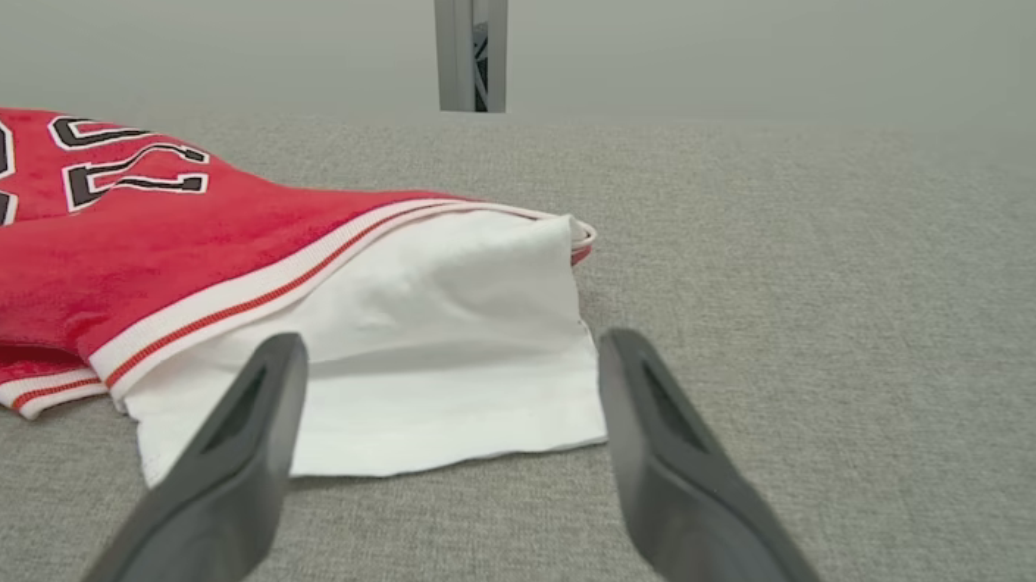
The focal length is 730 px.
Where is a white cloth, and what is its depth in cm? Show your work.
Location: (451, 379)
Endpoints: (345, 263), (378, 475)
Size in pixels = sqrt((378 - 345)^2 + (475 - 263)^2) = 215 px
Real size ≈ 6.1 cm
Distance from the camera = focal length * real size / size in pixels = 730 * 6.1 / 215 = 20.7 cm
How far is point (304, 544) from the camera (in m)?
0.18
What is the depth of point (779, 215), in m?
0.30
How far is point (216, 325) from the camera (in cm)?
21.3
